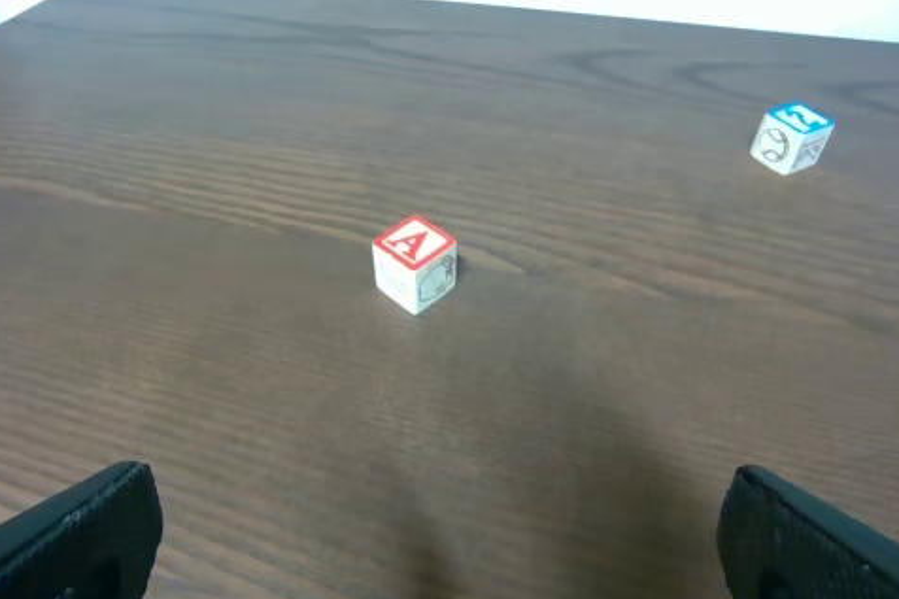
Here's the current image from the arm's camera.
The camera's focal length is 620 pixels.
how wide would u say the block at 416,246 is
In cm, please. 4.5
